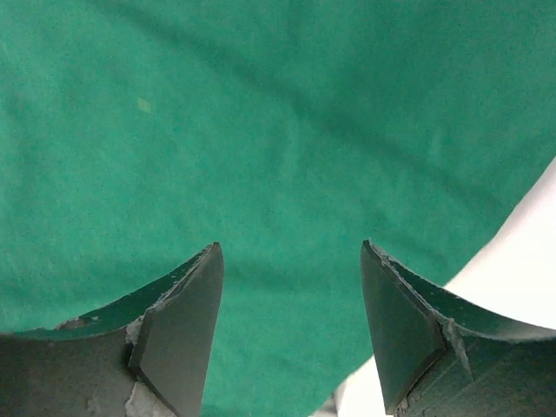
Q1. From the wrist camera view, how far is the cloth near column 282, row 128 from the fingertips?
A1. The cloth near column 282, row 128 is 80 millimetres away.

